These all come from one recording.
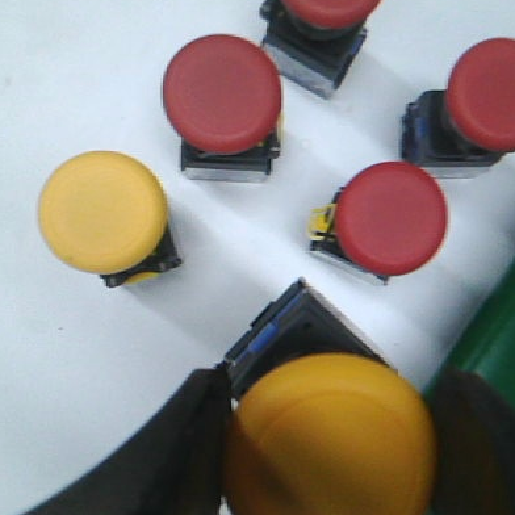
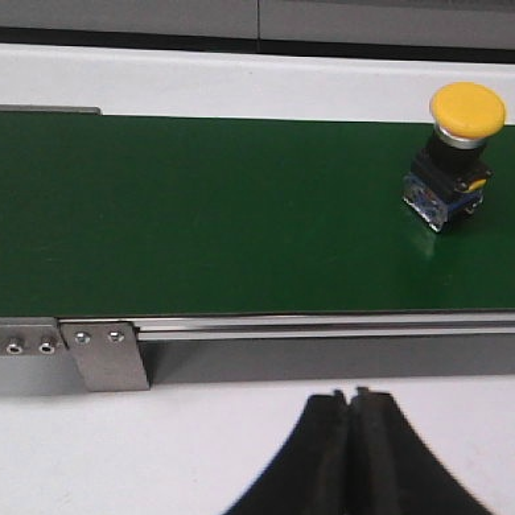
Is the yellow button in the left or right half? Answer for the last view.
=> right
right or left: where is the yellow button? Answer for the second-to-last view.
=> left
